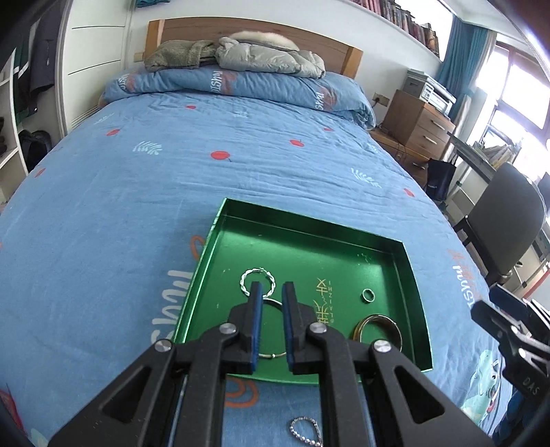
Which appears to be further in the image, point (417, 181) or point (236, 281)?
point (417, 181)

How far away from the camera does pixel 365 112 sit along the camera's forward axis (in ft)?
3.36

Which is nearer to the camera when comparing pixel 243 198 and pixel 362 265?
pixel 362 265

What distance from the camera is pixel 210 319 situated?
7.95 inches

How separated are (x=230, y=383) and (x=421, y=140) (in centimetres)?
189.1

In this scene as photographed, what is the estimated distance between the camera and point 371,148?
2.606ft

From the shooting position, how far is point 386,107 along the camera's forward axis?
57.06 inches

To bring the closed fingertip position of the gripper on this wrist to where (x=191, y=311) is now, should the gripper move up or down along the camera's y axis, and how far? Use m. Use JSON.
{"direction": "down", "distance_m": 0.049}

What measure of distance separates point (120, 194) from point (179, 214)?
0.436ft

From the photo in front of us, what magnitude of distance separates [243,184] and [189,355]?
341 millimetres

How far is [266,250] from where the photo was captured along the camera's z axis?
0.28 meters

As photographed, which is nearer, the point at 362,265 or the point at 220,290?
the point at 220,290

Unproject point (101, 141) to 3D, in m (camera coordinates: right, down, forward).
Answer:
(-0.481, -0.255, 0.406)

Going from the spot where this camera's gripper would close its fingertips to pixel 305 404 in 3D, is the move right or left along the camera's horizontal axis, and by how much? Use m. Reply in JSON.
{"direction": "right", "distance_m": 0.034}

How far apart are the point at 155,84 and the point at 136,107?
0.880ft

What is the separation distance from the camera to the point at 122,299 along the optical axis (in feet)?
0.62

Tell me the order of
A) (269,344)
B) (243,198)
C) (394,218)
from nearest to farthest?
(269,344), (243,198), (394,218)

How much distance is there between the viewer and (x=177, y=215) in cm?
29.2

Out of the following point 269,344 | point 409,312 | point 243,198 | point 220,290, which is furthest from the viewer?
point 243,198

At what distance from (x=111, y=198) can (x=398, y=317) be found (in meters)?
0.49

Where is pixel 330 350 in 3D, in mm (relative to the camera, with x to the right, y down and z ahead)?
(21, 42, 64)

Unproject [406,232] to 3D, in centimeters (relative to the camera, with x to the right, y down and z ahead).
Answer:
(29.9, 0.2, 40.3)

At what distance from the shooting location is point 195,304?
20.7cm

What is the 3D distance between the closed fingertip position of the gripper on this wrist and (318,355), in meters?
0.07

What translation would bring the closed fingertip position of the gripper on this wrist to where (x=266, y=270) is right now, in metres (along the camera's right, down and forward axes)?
(-0.007, 0.013, 0.133)

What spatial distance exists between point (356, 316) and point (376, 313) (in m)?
0.04

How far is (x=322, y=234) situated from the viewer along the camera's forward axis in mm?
319
